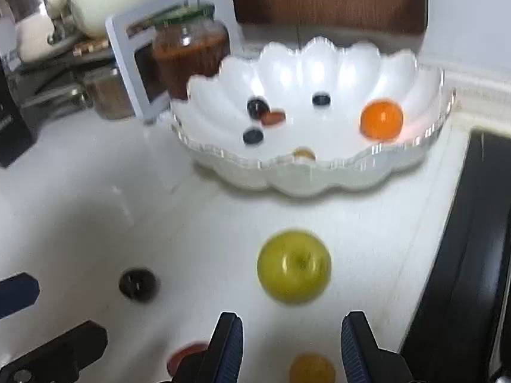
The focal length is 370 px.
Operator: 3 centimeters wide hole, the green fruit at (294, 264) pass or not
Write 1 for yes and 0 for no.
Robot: 0
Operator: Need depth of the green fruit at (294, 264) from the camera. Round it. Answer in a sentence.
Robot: The green fruit at (294, 264) is at a depth of 22 centimeters.
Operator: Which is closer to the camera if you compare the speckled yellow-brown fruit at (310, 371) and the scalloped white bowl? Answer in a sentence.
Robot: Of the speckled yellow-brown fruit at (310, 371) and the scalloped white bowl, the shallower in depth is the speckled yellow-brown fruit.
